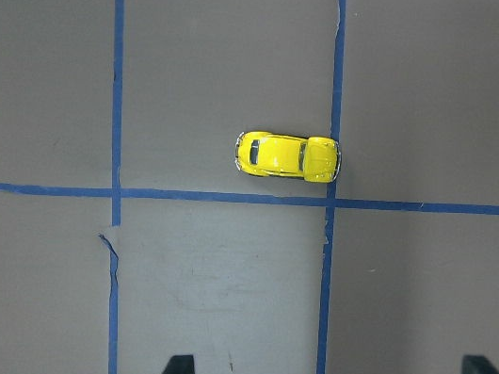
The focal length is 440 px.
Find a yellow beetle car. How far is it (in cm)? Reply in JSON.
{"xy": [264, 153], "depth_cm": 44.4}
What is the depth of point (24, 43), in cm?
47.7
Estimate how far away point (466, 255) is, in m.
0.49
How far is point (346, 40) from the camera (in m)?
0.47
